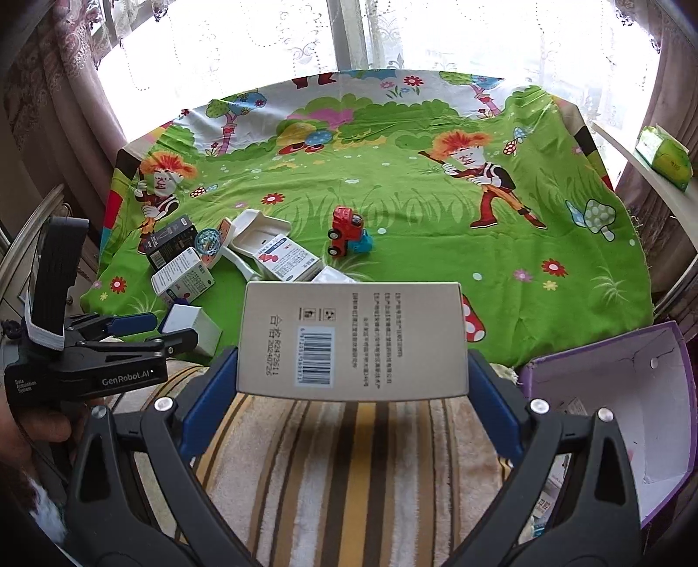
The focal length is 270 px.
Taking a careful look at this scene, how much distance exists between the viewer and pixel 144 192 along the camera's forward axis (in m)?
0.392

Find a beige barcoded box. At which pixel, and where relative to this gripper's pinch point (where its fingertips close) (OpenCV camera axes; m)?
[354,340], offset (-0.001, -0.009, -0.026)

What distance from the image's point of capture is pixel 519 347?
0.203 meters

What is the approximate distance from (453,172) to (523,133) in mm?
154

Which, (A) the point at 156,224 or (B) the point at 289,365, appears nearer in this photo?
(B) the point at 289,365

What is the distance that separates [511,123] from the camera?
36.9 centimetres

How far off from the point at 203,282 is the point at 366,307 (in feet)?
0.827

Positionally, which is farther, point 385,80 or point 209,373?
point 385,80

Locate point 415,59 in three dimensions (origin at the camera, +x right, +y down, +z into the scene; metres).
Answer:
(0.149, -0.506, 0.479)

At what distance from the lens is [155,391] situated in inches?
5.80

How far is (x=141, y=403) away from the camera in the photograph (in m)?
0.133

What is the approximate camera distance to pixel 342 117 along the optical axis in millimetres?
507

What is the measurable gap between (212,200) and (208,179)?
0.295 ft

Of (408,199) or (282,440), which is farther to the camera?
(408,199)

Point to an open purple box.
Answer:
[654,429]

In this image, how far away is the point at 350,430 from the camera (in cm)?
12.7

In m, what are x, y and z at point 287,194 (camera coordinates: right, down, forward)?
(-0.103, -0.121, 0.399)

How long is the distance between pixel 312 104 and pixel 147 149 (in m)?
0.378

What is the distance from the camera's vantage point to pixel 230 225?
30.3cm
